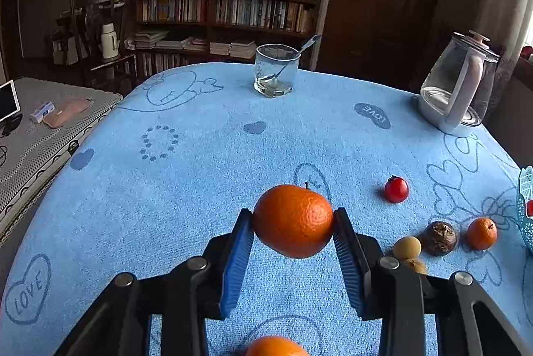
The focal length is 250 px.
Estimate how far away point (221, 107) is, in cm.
36.8
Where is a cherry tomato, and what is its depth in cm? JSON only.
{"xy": [397, 189], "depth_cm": 26.6}
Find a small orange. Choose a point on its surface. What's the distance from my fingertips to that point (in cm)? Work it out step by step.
Where the fingertips would meet: at (292, 215), depth ~ 13.1 cm
Small orange: at (292, 219), depth ~ 10.3 cm
Ahead = object depth - fingertip depth = 10.3 - 13.1 = -2.8 cm
Right of the fingertips ~ 0.0 cm
Down from the fingertips ~ -0.6 cm
Straight-line distance = sqrt(ahead**2 + right**2 + down**2) = sqrt((-2.8)**2 + 0.0**2 + (-0.6)**2) = 2.9 cm
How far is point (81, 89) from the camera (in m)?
1.043
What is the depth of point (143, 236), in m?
0.186
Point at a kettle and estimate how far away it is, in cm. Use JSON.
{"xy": [454, 96], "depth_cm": 36.4}
